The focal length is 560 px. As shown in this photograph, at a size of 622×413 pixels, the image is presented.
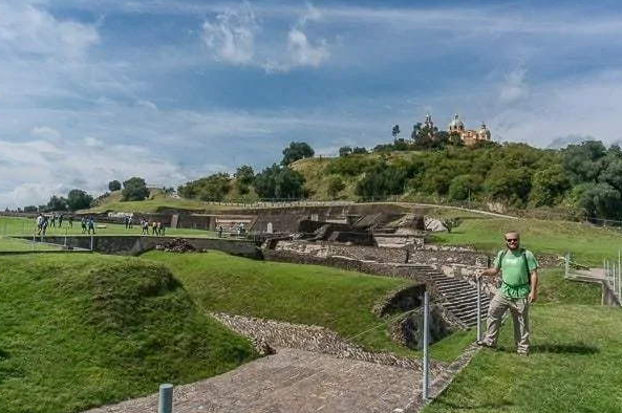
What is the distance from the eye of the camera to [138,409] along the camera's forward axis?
900 centimetres

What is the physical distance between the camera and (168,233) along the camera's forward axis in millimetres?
36336

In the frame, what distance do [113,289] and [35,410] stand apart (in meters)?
3.73

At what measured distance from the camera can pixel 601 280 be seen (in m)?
18.4

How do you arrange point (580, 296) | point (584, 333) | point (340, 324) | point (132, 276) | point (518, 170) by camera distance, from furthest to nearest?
point (518, 170) > point (580, 296) > point (340, 324) > point (132, 276) > point (584, 333)

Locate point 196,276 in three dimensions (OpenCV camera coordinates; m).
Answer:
(-4.06, 2.48, 20.04)

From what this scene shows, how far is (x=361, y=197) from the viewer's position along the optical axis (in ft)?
237

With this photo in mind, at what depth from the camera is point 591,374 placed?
716 cm

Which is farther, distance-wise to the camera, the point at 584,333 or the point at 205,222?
the point at 205,222

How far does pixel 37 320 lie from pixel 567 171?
50641 millimetres

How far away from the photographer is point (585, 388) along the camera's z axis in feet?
21.8

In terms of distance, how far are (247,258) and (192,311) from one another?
39.9ft

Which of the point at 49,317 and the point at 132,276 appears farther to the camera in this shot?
the point at 132,276

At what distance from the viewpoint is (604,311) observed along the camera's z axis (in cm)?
1247

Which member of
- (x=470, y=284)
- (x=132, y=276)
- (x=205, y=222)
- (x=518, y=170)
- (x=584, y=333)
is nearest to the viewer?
(x=584, y=333)

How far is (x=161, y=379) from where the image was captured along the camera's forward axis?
405 inches

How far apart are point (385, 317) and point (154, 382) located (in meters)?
7.30

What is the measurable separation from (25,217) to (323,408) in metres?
43.0

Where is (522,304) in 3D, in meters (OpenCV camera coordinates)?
(2.99, 1.38, 7.98)

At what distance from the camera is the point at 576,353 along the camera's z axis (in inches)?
321

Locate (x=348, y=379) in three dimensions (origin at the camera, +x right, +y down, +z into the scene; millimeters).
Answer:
(691, 3181, 10336)

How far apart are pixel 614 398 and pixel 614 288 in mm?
11643

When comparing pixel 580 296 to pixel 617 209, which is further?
pixel 617 209
